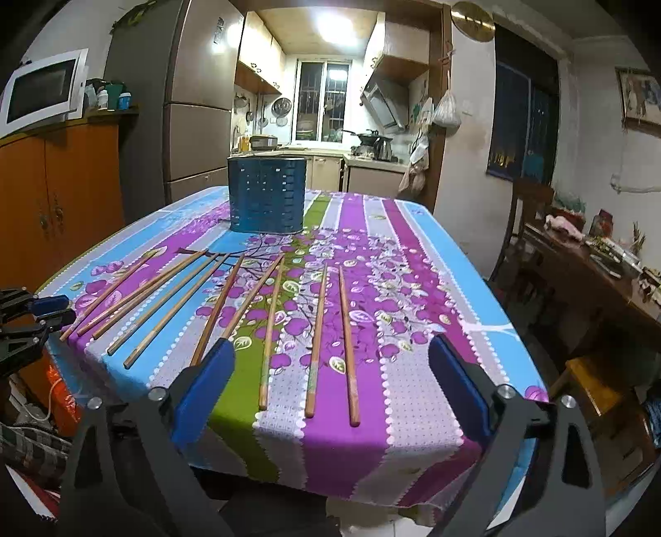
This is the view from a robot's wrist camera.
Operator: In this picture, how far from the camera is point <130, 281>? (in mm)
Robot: 287 millimetres
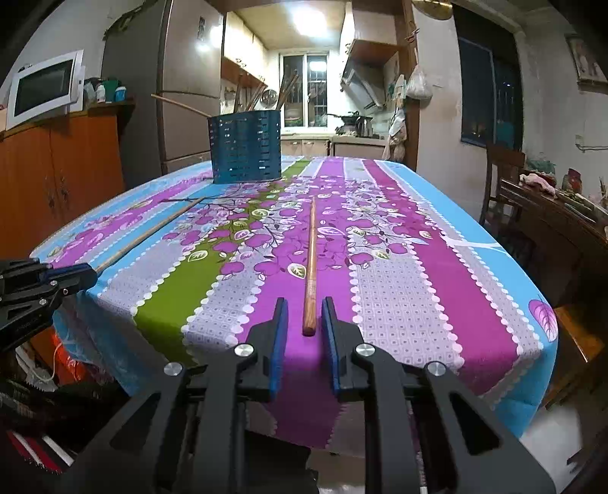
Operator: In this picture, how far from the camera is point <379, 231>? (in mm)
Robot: 232 millimetres
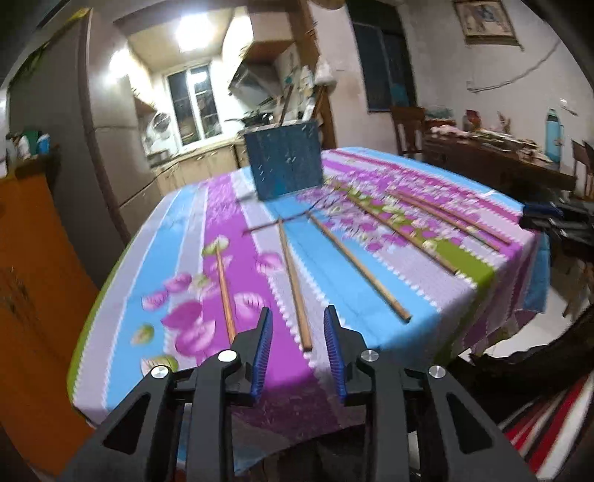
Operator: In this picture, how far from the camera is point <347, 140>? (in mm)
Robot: 1628 millimetres
